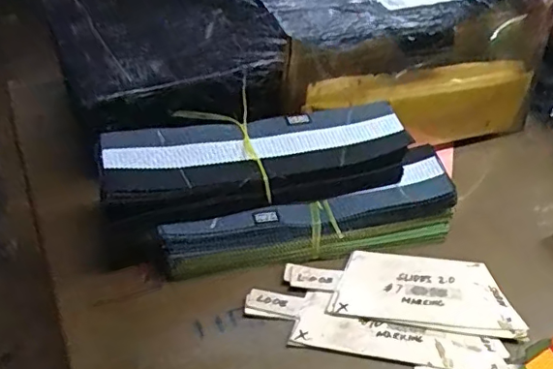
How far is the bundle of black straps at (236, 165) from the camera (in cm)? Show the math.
Edge pixels: (99, 177), (410, 143)
Physical span ≈ 28.6 cm
Span in pixels = √((410 - 99)² + (177 - 143)²) = 313 px
Focal length ≈ 540 px
Distance from the camera = focal length · physical span / span in pixels = 540 · 28.6 / 313 = 49.3 cm
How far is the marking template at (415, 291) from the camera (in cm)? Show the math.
Edge pixels: (329, 301), (528, 327)
Physical span ≈ 19.4 cm
Span in pixels = √((528 - 329)² + (327 - 301)²) = 201 px
Distance from the camera = focal length · physical span / span in pixels = 540 · 19.4 / 201 = 52.1 cm
